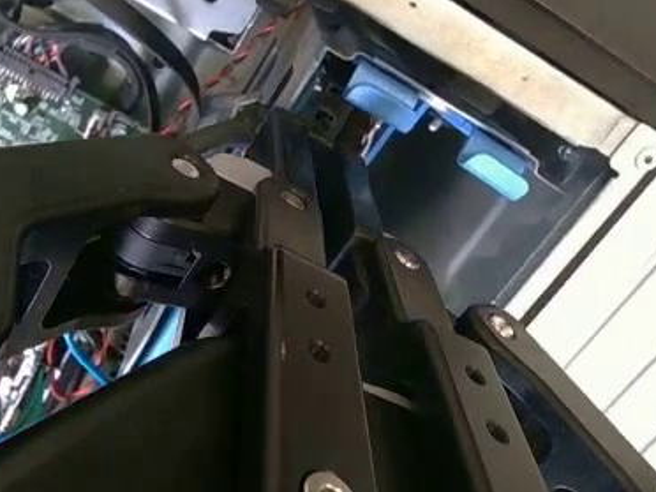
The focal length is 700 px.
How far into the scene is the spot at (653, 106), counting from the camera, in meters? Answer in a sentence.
The range from the camera to the spot at (653, 106) is 0.145 m.
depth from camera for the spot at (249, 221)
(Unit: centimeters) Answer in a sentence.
From the lens, the spot at (249, 221) is about 11.4 cm away.
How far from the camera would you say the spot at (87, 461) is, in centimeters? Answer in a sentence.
The spot at (87, 461) is at a depth of 6.7 cm.
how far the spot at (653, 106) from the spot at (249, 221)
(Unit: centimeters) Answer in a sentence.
Between the spot at (653, 106) and the spot at (249, 221), the distance is 8.9 cm.
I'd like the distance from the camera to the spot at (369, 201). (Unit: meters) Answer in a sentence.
Seen from the camera, the spot at (369, 201) lies at a depth of 0.147 m.
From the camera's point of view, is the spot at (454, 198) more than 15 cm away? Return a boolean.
true
